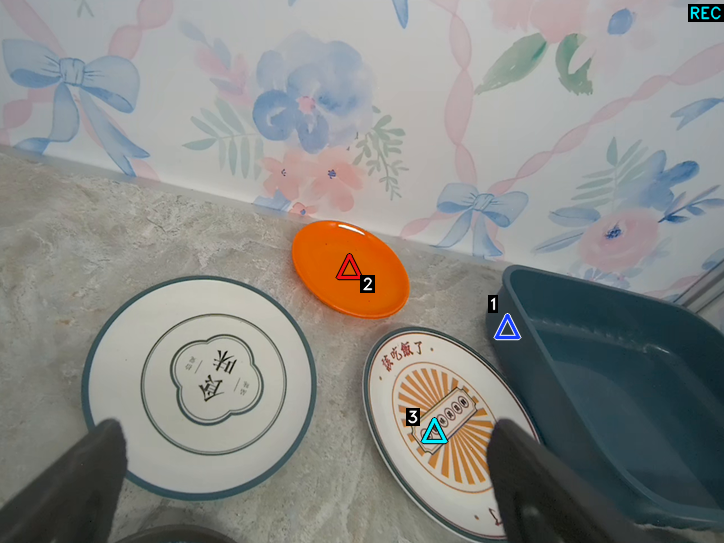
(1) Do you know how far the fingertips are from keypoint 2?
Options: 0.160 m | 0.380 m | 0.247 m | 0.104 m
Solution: 0.380 m
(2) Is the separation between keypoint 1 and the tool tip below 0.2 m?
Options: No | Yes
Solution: No
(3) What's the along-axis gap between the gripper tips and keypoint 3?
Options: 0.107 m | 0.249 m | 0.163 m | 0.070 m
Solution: 0.163 m
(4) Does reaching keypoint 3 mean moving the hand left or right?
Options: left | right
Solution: right
